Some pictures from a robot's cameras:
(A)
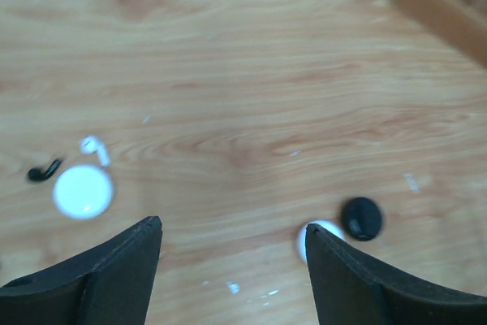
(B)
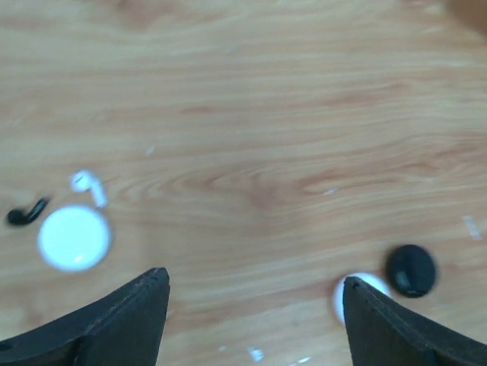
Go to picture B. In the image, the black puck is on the right.
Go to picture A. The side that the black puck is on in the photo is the right.
